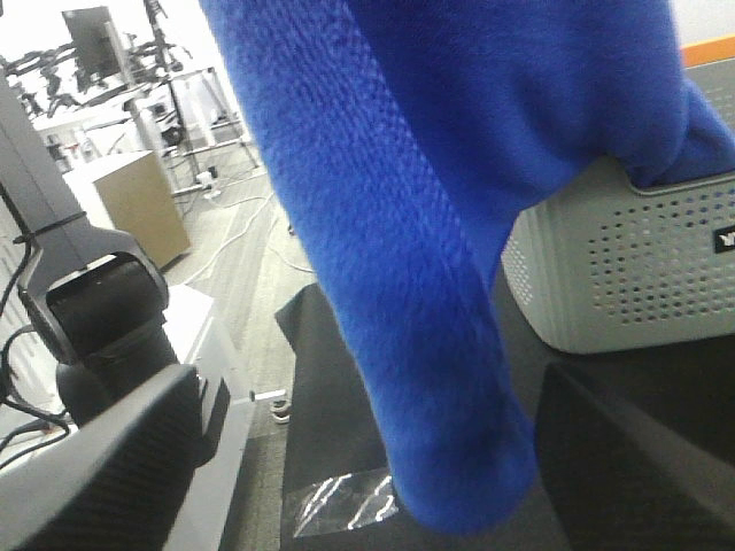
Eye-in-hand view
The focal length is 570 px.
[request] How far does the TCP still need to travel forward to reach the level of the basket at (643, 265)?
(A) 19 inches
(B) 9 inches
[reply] (B) 9 inches
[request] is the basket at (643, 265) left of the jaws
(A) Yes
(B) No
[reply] (B) No
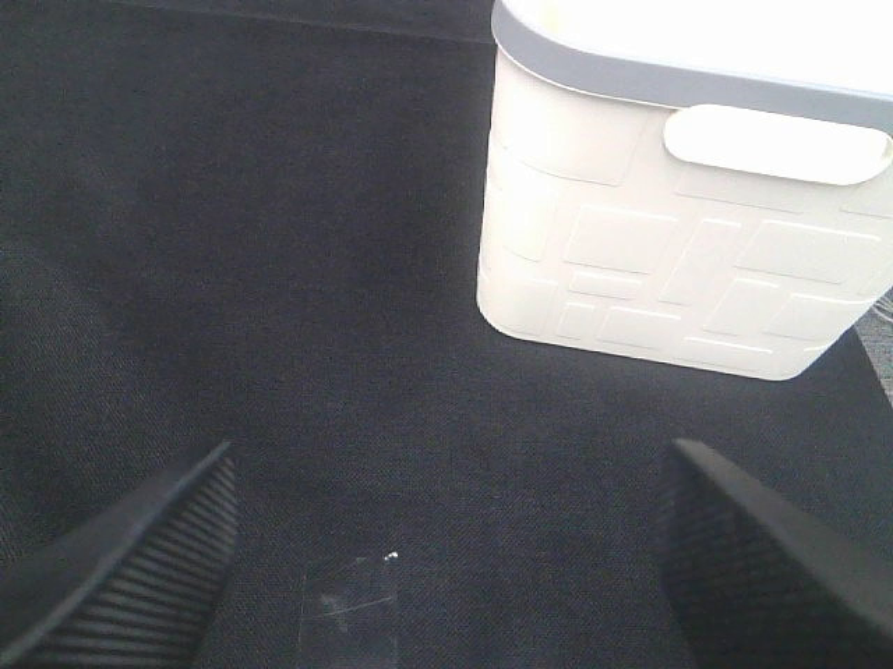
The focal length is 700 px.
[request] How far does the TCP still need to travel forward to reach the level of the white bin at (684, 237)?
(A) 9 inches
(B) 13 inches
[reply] (A) 9 inches
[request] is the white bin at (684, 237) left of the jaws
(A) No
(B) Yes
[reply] (A) No
